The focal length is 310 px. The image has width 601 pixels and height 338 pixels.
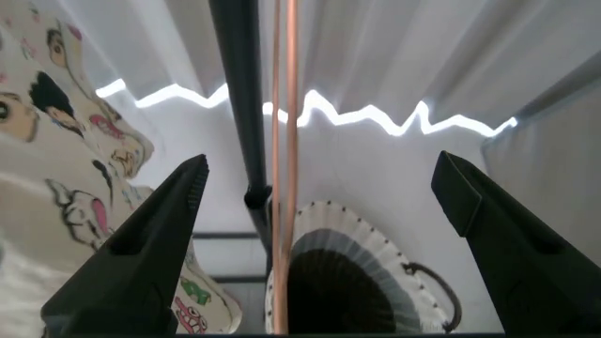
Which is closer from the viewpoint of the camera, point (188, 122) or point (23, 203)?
point (23, 203)

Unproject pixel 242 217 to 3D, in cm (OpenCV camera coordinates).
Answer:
(-19.5, 17.5, 108.7)

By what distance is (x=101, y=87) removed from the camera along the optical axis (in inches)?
46.65

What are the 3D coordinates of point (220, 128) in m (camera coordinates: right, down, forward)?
(-0.300, -0.157, 1.180)

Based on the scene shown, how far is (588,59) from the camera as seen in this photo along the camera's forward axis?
0.881m

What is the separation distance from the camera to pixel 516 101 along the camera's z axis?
1.119 m

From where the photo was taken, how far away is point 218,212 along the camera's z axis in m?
1.087

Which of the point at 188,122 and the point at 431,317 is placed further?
the point at 188,122

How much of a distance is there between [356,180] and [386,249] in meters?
0.532

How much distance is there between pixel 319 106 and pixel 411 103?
367 mm

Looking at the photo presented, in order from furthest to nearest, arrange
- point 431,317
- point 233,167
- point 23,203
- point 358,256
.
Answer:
point 233,167, point 358,256, point 431,317, point 23,203

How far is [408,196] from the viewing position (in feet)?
3.846

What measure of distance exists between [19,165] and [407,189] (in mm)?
1179

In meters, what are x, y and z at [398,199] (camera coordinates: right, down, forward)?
(0.389, 0.119, 1.166)

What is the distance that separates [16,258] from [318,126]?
1117 millimetres

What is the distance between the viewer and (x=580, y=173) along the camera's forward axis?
35.36 inches

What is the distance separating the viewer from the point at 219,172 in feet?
3.715

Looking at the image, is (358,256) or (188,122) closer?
(358,256)

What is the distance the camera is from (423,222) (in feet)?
3.762

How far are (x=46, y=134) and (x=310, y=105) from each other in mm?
1087

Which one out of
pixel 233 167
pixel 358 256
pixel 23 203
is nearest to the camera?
pixel 23 203

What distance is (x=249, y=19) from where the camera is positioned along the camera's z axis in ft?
0.445

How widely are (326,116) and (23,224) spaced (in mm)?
1135
